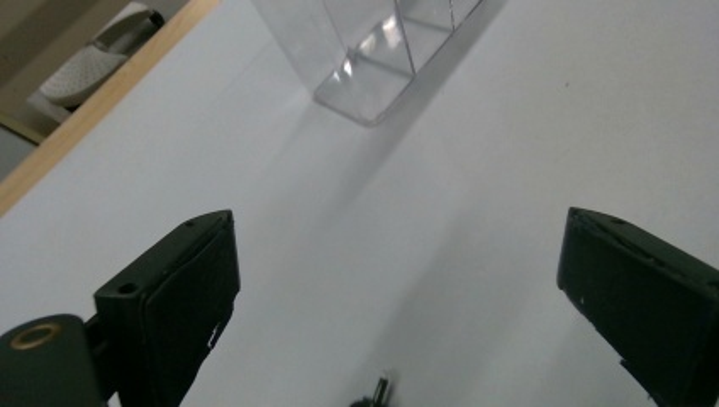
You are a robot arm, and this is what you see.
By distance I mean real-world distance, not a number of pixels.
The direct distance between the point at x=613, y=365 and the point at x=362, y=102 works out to 0.182 m.
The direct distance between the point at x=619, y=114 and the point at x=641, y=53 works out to 0.041 m.
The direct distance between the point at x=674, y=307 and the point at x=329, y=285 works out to 0.140 m.
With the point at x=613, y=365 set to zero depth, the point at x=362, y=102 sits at 0.098 m.
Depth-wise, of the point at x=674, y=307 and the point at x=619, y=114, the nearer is the point at x=674, y=307.
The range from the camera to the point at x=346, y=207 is 0.200 m.
